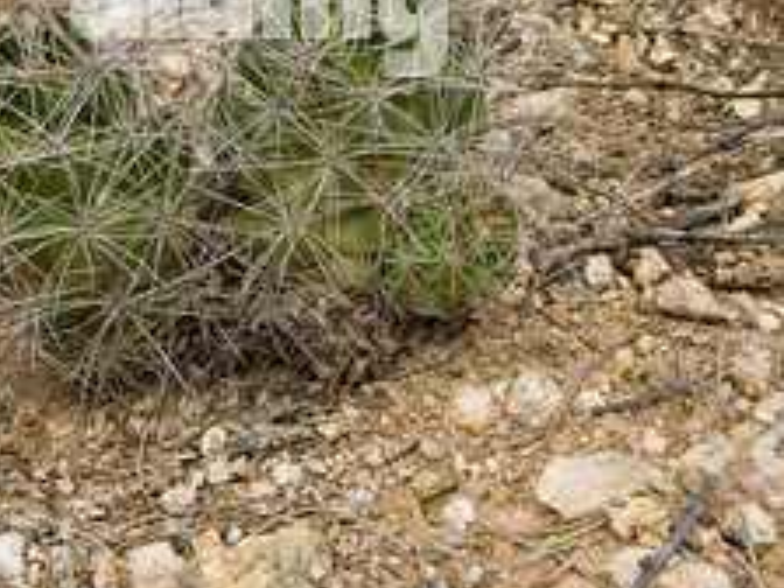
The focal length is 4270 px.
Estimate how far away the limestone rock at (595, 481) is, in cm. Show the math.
Endpoints: (534, 491), (656, 476)
Real span ≈ 3.1 cm
Span in the image = √((656 - 534)² + (491 - 476)²) = 123 px
Distance from the camera = focal length × real span / span in the image = 4270 × 3.1 / 123 = 107.6 cm
